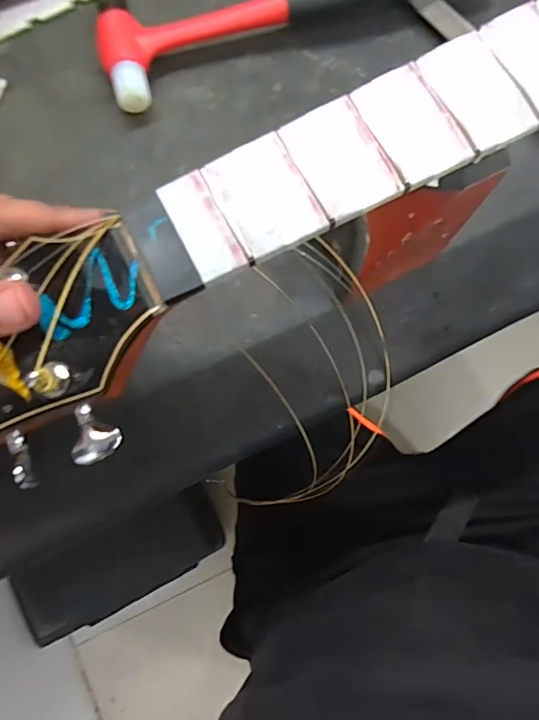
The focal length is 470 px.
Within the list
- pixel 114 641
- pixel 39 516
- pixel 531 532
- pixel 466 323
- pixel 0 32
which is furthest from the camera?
pixel 114 641

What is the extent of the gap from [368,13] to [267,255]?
0.806ft

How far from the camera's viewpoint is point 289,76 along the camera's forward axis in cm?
31.1

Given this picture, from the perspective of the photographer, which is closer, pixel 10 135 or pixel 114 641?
pixel 10 135

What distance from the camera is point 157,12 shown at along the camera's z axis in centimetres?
31.2

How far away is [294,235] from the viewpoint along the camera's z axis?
18.0 cm

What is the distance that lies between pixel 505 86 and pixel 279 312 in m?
0.150

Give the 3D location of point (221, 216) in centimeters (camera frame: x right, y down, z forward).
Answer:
(-1.8, -5.5, 18.1)

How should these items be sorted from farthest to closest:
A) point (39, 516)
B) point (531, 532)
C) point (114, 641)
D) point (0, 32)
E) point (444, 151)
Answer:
point (114, 641), point (531, 532), point (0, 32), point (39, 516), point (444, 151)

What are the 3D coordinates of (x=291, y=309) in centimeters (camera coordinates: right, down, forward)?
(1.3, -3.0, 28.1)

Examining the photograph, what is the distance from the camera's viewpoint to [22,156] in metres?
0.295

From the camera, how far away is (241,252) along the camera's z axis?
0.586 ft

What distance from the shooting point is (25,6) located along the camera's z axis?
0.316 meters

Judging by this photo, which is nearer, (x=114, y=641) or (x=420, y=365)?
(x=420, y=365)

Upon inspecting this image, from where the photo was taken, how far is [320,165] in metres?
0.183

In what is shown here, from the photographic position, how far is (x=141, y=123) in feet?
1.000

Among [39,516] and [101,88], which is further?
[101,88]

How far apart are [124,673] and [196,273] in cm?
102.5

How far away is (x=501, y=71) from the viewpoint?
0.188 meters

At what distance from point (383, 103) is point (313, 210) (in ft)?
0.174

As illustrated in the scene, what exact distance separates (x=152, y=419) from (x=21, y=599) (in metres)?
0.740

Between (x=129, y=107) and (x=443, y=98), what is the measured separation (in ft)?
0.636

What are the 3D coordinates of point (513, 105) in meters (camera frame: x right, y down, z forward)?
(0.095, -0.099, 0.185)
